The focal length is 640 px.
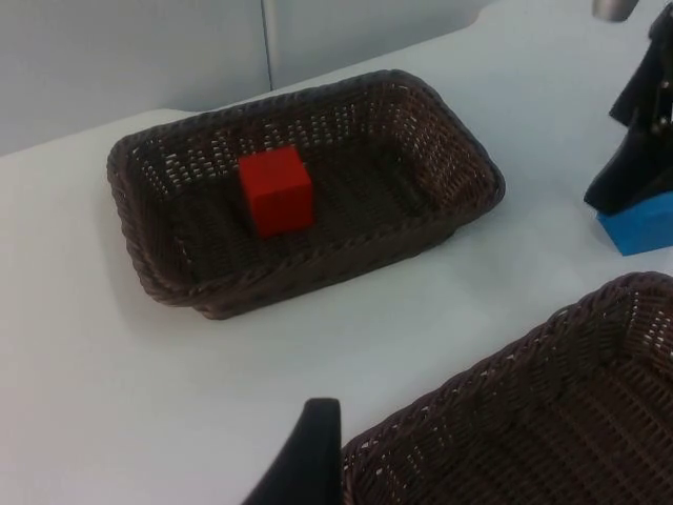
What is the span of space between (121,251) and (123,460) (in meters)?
0.189

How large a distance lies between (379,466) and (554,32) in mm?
595

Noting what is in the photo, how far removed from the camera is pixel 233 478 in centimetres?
43.4

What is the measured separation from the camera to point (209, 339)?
1.646 feet

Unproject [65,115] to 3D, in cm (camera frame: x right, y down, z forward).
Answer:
(-26.9, -14.6, 63.5)

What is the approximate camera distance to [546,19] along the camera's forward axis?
2.580 feet

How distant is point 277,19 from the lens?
26.57 inches

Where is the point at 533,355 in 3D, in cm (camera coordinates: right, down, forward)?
(12.7, 6.0, 42.5)

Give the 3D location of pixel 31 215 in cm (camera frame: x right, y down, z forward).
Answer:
(-27.8, -4.4, 58.4)

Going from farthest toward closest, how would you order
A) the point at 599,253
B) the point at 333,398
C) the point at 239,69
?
the point at 239,69 → the point at 599,253 → the point at 333,398

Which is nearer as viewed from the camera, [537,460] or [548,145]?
[537,460]

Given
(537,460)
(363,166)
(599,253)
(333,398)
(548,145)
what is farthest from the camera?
(548,145)

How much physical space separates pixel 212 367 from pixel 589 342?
27.3 centimetres

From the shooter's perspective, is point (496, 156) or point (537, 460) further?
point (496, 156)

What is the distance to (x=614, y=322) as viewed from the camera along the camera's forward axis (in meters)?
0.460

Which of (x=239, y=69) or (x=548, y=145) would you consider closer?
(x=548, y=145)

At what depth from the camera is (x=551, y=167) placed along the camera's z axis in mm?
623

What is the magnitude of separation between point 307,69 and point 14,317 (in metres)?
0.411

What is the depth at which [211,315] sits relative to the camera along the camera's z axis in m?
0.499

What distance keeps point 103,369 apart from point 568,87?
54.6cm

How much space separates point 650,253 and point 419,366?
0.235m

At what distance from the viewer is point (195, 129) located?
1.822 feet

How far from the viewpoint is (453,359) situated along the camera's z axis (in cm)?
49.1
